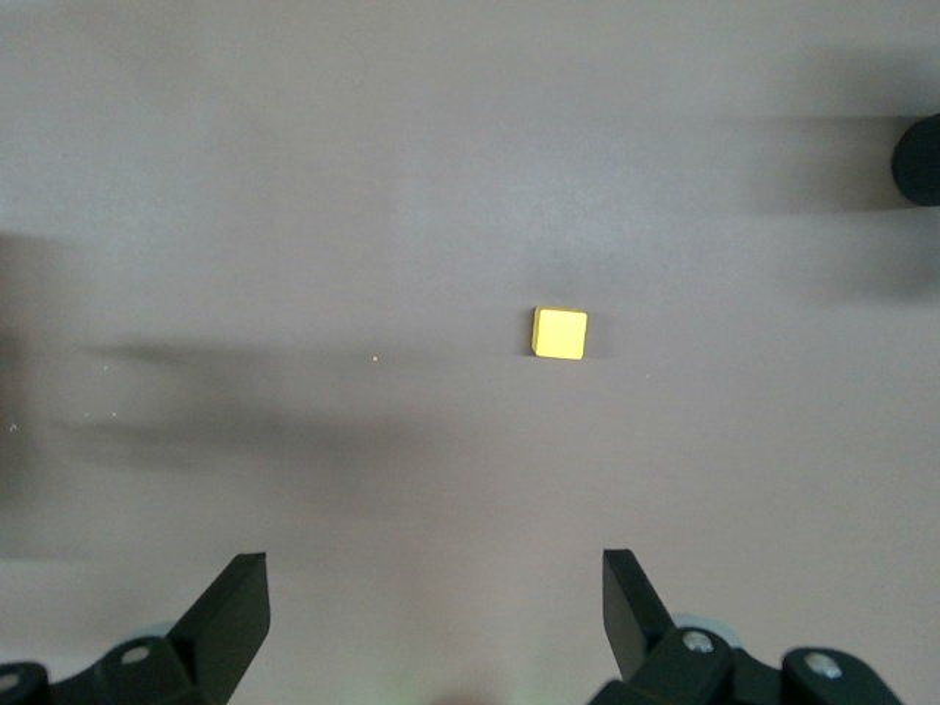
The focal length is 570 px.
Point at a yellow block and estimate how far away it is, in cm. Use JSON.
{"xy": [558, 332], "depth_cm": 60.4}
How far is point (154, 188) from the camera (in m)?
0.628
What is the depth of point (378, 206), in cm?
62.7
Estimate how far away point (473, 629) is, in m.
0.703
